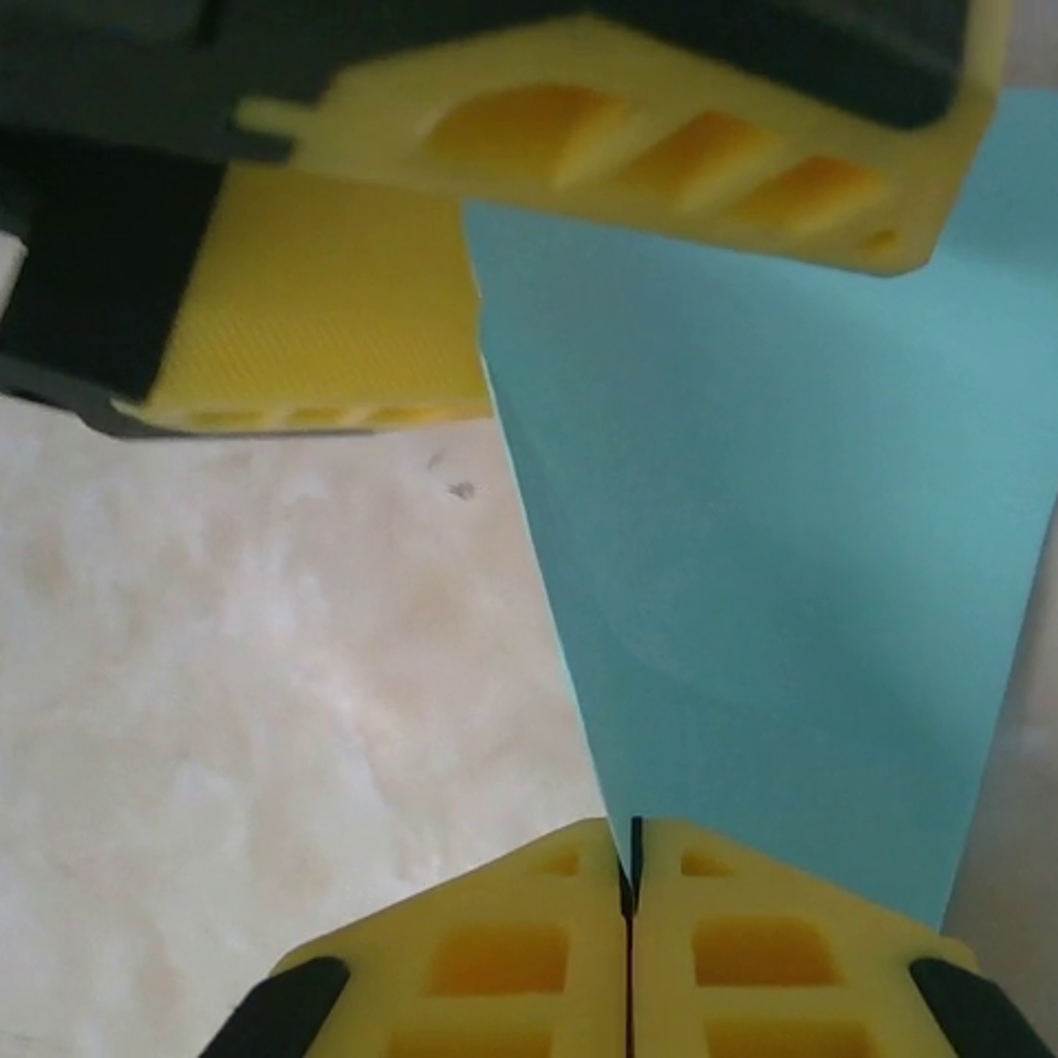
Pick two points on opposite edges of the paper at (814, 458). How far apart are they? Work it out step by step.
True size: about 7.8 cm
Opposite edges: (489, 372), (1047, 520)
Apparent size = sqrt((1047 - 489)^2 + (520 - 372)^2) = 577 px
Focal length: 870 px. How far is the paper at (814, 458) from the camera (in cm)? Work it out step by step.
Depth = focal length * true size / apparent size = 870 * 7.8 / 577 = 11.8 cm
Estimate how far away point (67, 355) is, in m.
0.090
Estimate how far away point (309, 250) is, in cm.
9.6
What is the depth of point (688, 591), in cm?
11.8
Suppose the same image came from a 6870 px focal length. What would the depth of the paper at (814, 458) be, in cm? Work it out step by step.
Depth = focal length * true size / apparent size = 6870 * 7.8 / 577 = 92.9 cm
